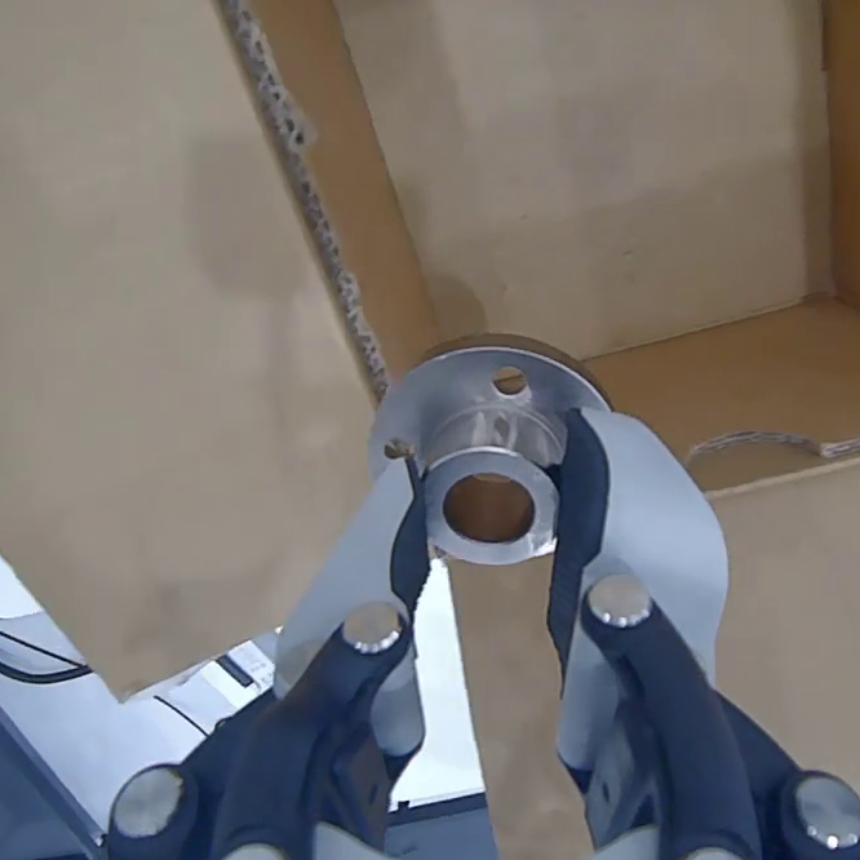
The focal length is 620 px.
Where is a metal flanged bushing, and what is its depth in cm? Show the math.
Location: (482, 409)
Edge pixels: (437, 546), (521, 341)
Size in the image = sqrt((521 - 437)**2 + (546 - 341)**2) = 222 px
Real size ~ 4.4 cm
Depth = focal length * real size / size in the image = 620 * 4.4 / 222 = 12.3 cm
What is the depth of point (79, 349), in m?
0.166
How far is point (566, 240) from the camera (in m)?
0.323
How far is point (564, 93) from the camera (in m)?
0.291
